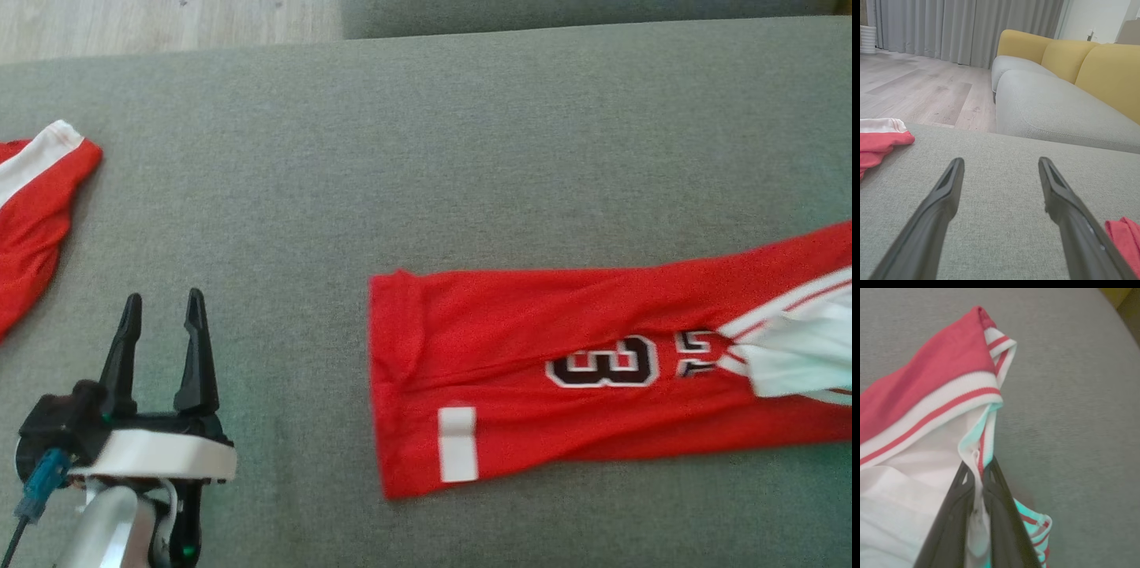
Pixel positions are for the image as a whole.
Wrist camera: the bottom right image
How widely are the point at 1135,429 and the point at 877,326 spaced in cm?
29.6

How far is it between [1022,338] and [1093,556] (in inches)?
9.01

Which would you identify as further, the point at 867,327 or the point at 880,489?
the point at 867,327

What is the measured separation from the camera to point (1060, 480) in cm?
17.5

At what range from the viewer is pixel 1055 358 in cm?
23.1

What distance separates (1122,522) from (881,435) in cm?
20.9

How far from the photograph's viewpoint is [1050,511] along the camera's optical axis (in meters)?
0.163

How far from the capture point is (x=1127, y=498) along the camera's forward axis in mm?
180

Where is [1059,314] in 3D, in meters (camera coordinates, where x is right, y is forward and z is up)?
(0.076, 0.266, 0.145)

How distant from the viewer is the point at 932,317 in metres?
0.222

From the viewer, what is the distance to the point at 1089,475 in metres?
0.181

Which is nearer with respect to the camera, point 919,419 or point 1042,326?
point 919,419

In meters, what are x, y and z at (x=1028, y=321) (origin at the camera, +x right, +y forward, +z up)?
(0.034, 0.247, 0.128)

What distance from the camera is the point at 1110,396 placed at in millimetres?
223

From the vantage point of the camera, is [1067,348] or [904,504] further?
[1067,348]

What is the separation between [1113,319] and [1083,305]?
4.4 centimetres

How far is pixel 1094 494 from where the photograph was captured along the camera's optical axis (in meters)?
0.175
